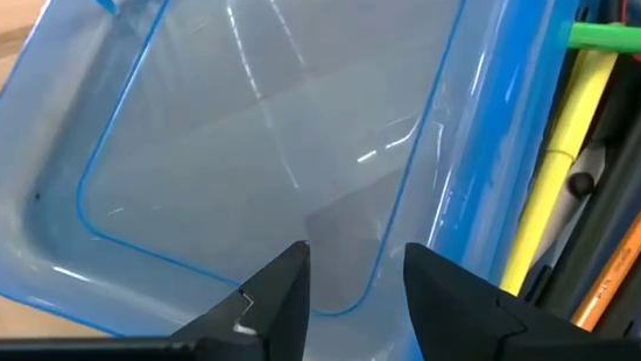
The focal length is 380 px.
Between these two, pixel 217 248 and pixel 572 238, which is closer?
pixel 217 248

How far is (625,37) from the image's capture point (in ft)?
0.52

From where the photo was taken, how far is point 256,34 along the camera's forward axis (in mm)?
150

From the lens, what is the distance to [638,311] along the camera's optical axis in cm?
16.5

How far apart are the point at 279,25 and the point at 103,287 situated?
0.12 metres

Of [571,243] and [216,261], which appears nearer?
[216,261]

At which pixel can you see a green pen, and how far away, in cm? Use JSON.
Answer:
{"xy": [625, 37], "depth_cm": 15.7}

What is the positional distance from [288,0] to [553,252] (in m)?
0.16

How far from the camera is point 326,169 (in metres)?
0.15

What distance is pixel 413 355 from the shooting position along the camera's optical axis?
0.471ft

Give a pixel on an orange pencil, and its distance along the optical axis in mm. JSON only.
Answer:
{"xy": [635, 241], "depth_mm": 165}

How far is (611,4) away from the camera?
0.572ft

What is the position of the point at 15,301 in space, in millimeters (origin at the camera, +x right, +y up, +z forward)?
(-96, -38, 117)

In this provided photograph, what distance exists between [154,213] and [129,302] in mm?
31

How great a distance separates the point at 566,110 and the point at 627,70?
4.3 cm

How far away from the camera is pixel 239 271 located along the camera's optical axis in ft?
0.45

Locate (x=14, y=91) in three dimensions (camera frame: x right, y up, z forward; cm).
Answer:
(-10.2, 3.0, 12.6)

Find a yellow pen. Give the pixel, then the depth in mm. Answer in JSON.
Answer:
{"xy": [553, 178], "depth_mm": 157}

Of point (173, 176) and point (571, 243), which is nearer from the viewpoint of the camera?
point (173, 176)

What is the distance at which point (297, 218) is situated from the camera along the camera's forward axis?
0.14m
